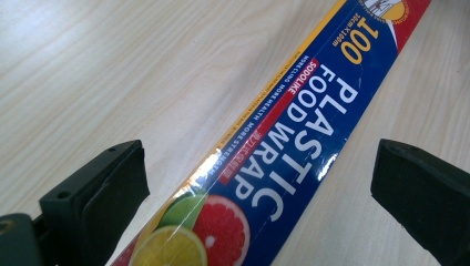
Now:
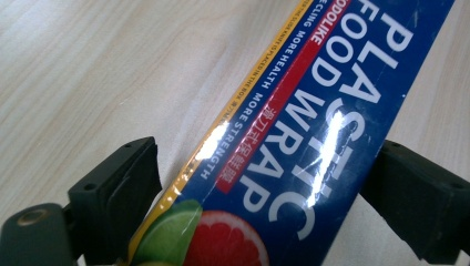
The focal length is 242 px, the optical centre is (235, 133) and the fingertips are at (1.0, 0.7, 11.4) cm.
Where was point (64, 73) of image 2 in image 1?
[106, 98]
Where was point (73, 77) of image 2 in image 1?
[112, 101]
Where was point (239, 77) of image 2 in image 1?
[239, 111]
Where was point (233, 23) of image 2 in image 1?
[237, 72]
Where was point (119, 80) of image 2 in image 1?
[146, 107]
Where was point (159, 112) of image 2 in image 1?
[175, 134]
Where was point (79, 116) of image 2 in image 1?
[113, 131]
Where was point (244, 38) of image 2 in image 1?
[245, 83]
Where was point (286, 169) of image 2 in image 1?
[266, 173]
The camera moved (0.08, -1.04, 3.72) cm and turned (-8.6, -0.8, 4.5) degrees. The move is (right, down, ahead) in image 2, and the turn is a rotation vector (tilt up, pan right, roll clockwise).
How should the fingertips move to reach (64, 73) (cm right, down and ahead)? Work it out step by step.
In image 1: (106, 98)
Lens distortion: small
Corrected for the turn = (106, 98) rotated by (8.6, 0.8, -4.5) degrees = (103, 71)
Parallax in x = 103 - 64 = 39 px
Pixels from centre = 103 - 235 = -132 px
Depth = (focal length * move right - pixels from centre * move ahead) / parallax = (242 * 0.08 - (-132) * 3.72) / 39 = (19.36 - (-491.04)) / 39 = 510.4 / 39 = 13.1 cm
Right of the camera ≈ -9.4 cm
Down from the camera ≈ -3.3 cm
Offset = (right, down, depth) - fingertips = (-9.4, -3.3, 13.1) - (1.0, 0.7, 11.4) = (-10.4, -4.0, 1.7) cm
If I closed now, would that point be between the fingertips? no
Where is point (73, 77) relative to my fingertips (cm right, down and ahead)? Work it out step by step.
In image 1: (112, 101)
Lens distortion: small
Corrected for the turn = (112, 101) rotated by (8.6, 0.8, -4.5) degrees = (109, 73)
Parallax in x = 109 - 73 = 36 px
Pixels from centre = 109 - 235 = -126 px
Depth = (focal length * move right - pixels from centre * move ahead) / parallax = (242 * 0.08 - (-126) * 3.72) / 36 = (19.36 - (-468.72)) / 36 = 488.08 / 36 = 13.6 cm
Right of the camera = (x - centre x) * depth / focal length = (73 - 235) * 13.6 / 242 = -9.1 cm
Down from the camera = (y - centre y) * depth / focal length = (77 - 133) * 13.6 / 242 = -3.1 cm
Offset = (right, down, depth) - fingertips = (-9.1, -3.1, 13.6) - (1.0, 0.7, 11.4) = (-10.1, -3.8, 2.2) cm
If I closed now, would that point be between the fingertips? no
